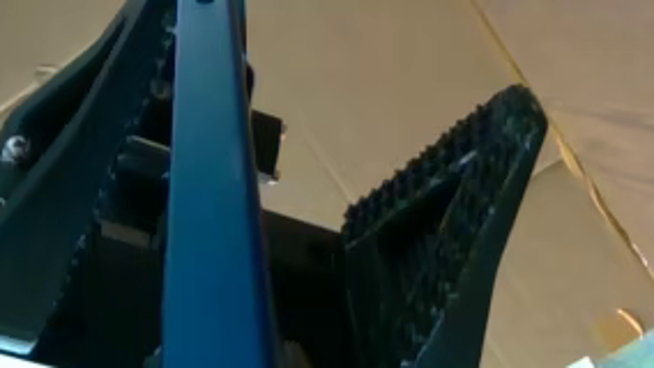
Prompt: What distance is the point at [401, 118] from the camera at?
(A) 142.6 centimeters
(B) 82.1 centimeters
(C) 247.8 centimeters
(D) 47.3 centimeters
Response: (B)

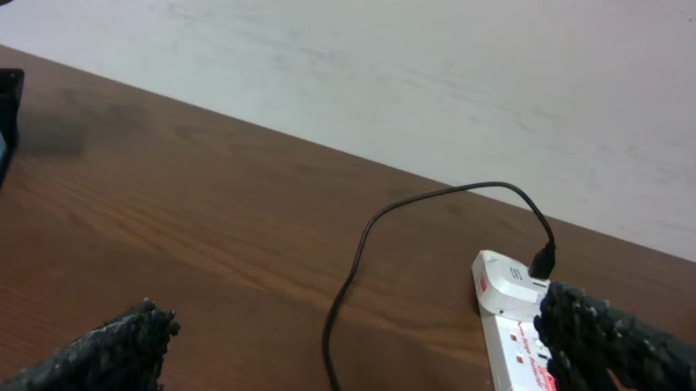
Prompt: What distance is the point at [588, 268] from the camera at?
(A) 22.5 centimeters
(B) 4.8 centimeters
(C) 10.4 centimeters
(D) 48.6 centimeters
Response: (D)

